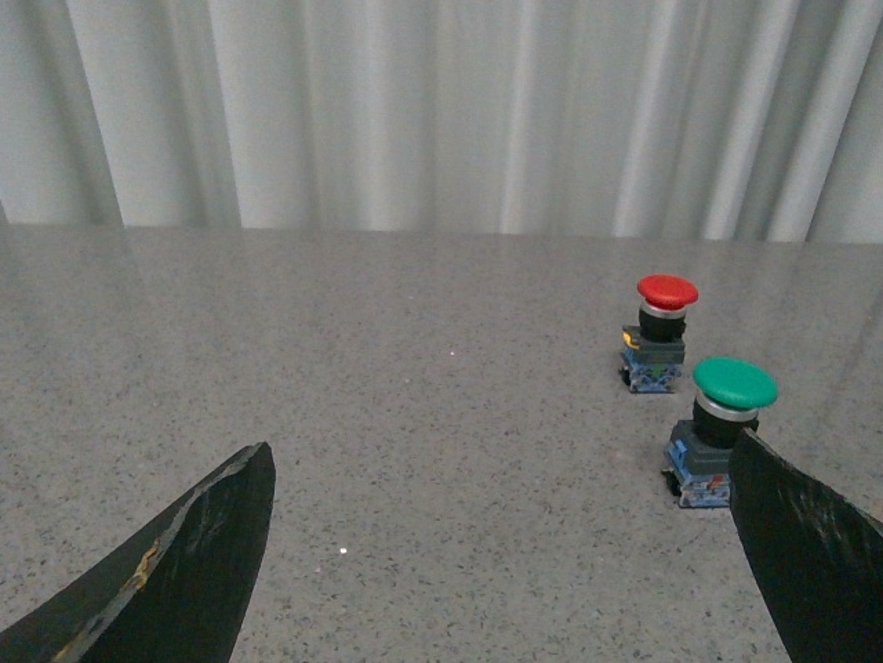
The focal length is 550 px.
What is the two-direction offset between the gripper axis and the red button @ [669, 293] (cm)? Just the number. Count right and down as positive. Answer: (13.8, 8.1)
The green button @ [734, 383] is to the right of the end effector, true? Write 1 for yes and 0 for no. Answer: 1
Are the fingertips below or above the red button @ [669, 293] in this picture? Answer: below
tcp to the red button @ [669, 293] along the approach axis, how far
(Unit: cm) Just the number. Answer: 24.2
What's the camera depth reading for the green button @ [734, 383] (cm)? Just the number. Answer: 26.1
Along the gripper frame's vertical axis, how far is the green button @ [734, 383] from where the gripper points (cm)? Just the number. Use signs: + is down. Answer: 7.9
